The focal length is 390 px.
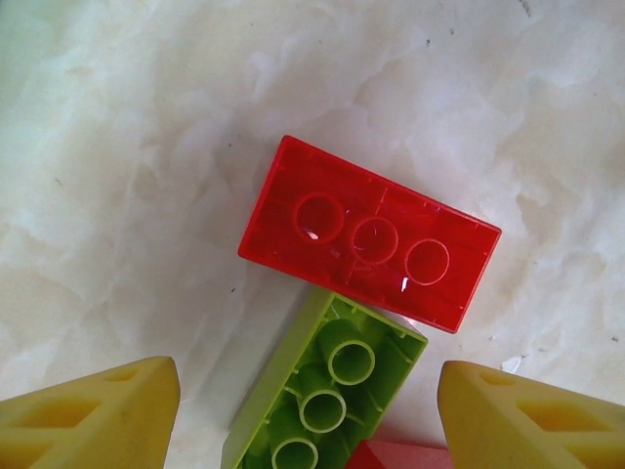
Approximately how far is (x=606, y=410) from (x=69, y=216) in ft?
0.44

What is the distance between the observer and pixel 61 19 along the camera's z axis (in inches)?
4.00

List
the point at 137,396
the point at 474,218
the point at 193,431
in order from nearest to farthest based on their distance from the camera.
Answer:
the point at 137,396
the point at 474,218
the point at 193,431

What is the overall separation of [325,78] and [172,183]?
55 mm

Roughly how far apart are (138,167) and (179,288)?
0.123ft

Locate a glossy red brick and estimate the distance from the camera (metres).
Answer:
[370,232], 0.099 metres

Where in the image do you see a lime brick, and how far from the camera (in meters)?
[328,392], 0.106 meters

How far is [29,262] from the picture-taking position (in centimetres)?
11.0

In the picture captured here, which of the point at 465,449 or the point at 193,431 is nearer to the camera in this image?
the point at 465,449

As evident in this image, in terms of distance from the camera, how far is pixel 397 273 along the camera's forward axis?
0.10m

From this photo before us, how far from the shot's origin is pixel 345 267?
0.328 feet

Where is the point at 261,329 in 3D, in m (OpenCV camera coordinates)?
(-0.014, 0.029, 0.122)

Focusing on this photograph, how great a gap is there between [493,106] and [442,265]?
0.188 feet

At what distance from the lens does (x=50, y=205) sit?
10.8 cm

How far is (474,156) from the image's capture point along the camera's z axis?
123 mm

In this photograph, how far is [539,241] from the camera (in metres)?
0.13

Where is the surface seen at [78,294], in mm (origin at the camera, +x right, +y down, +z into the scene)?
(-67, 17, 113)

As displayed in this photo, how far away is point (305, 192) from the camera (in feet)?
0.31
